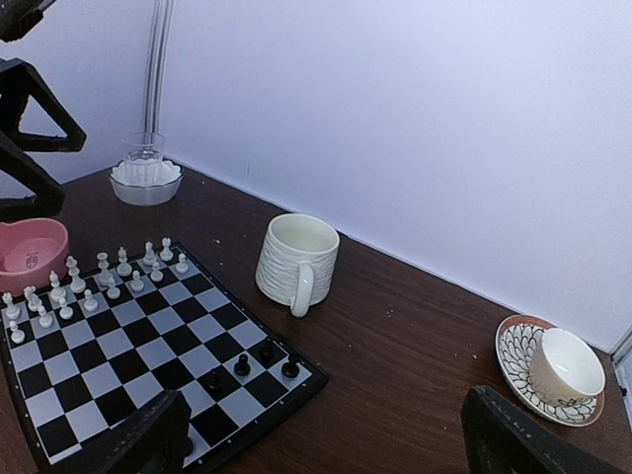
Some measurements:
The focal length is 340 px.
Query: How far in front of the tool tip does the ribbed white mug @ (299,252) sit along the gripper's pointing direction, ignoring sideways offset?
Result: 276 millimetres
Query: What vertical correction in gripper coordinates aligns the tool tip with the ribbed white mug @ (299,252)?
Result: Down by 83 millimetres
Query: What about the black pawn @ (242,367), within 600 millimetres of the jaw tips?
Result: Yes
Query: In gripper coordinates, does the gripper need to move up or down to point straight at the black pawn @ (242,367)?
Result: Down
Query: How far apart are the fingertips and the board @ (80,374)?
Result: 277 millimetres
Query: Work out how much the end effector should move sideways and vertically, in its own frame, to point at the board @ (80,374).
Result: Left by 225 millimetres, down by 127 millimetres
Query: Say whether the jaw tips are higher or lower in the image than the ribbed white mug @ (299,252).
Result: Lower
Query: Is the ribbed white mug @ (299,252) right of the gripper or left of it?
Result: Left
